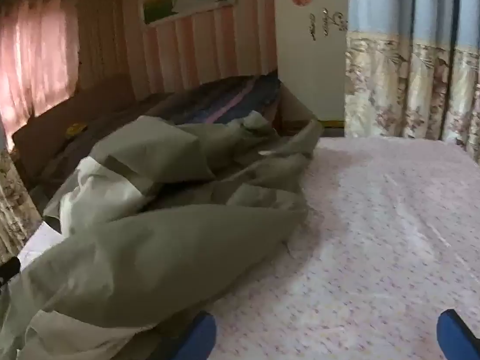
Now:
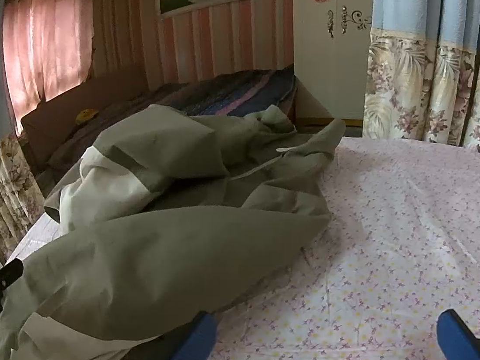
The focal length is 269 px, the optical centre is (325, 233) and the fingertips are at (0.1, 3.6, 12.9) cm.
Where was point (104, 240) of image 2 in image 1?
[104, 239]
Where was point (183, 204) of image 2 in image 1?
[174, 205]
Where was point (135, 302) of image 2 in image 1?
[133, 292]
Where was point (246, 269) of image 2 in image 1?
[232, 260]
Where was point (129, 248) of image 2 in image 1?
[126, 245]
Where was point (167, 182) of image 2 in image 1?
[158, 187]
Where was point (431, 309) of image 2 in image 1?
[406, 291]
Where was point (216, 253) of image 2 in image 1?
[205, 246]
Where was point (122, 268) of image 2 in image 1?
[121, 263]
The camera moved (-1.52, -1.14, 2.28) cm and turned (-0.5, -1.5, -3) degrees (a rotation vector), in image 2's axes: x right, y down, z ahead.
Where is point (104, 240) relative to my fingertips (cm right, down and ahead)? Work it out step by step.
Match in image 1: (104, 239)
Lens distortion: too large to triangulate
Estimated depth ≈ 16.1 cm
Right of the camera ≈ -17.8 cm
Down from the camera ≈ 0.6 cm
From the fingertips = (right, down, depth) - fingertips = (-17.8, 0.6, 16.1) - (0.1, 3.6, 12.9) = (-17.9, -3.0, 3.2) cm
Between the fingers? no
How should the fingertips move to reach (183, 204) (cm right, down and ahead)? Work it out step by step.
Match in image 1: (174, 205)
Lens distortion: too large to triangulate
Estimated depth ≈ 23.9 cm
Right of the camera ≈ -14.1 cm
Down from the camera ≈ -2.8 cm
From the fingertips = (right, down, depth) - fingertips = (-14.1, -2.8, 23.9) - (0.1, 3.6, 12.9) = (-14.2, -6.4, 11.0) cm
Between the fingers? no
